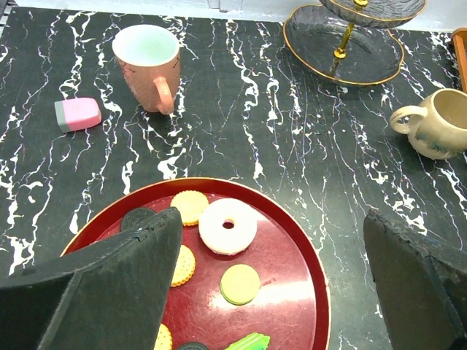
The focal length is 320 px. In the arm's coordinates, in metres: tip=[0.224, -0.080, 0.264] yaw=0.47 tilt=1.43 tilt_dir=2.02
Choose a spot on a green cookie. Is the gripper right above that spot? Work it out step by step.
Green cookie: pixel (240, 284)
Spot straight below the gripper: (234, 305)
Offset right in the image ~ 0.005 m
Offset up in the image ~ 0.022 m
Image right, in the arm's axes = (cos(yaw), sin(yaw)) = (cos(0.47), sin(0.47)) = (0.892, 0.453)
Image up, in the arm's axes = (-sin(yaw), cos(yaw)) = (-0.453, 0.892)
Move = offset right * image right + offset up * image up = 0.005 * (0.892, 0.453) + 0.022 * (-0.453, 0.892) = (-0.006, 0.022) m
Goal = tip + move = (0.224, -0.080) + (-0.006, 0.022) = (0.218, -0.058) m
Length of the move = sqrt((-0.006)**2 + 0.022**2) = 0.023 m
Lined up (within 0.02 m)? 0.023 >= 0.02, so no
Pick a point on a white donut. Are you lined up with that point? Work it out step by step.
White donut: pixel (228, 225)
Spot straight below the gripper: (234, 305)
Offset right in the image ~ -0.016 m
Offset up in the image ~ 0.093 m
Image right, in the arm's axes = (cos(yaw), sin(yaw)) = (cos(0.47), sin(0.47)) = (0.892, 0.453)
Image up, in the arm's axes = (-sin(yaw), cos(yaw)) = (-0.453, 0.892)
Move = offset right * image right + offset up * image up = -0.016 * (0.892, 0.453) + 0.093 * (-0.453, 0.892) = (-0.056, 0.076) m
Goal = tip + move = (0.224, -0.080) + (-0.056, 0.076) = (0.168, -0.004) m
Length of the move = sqrt((-0.056)**2 + 0.076**2) = 0.094 m
Lined up (within 0.02 m)? 0.094 >= 0.02, so no
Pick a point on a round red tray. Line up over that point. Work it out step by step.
Round red tray: pixel (294, 240)
Spot straight below the gripper: (234, 305)
Offset right in the image ~ 0.070 m
Offset up in the image ~ 0.081 m
Image right, in the arm's axes = (cos(yaw), sin(yaw)) = (cos(0.47), sin(0.47)) = (0.892, 0.453)
Image up, in the arm's axes = (-sin(yaw), cos(yaw)) = (-0.453, 0.892)
Move = offset right * image right + offset up * image up = 0.070 * (0.892, 0.453) + 0.081 * (-0.453, 0.892) = (0.026, 0.104) m
Goal = tip + move = (0.224, -0.080) + (0.026, 0.104) = (0.250, 0.024) m
Length of the move = sqrt(0.026**2 + 0.104**2) = 0.107 m
Lined up to begin with (within 0.02 m)? 0.107 >= 0.02, so no
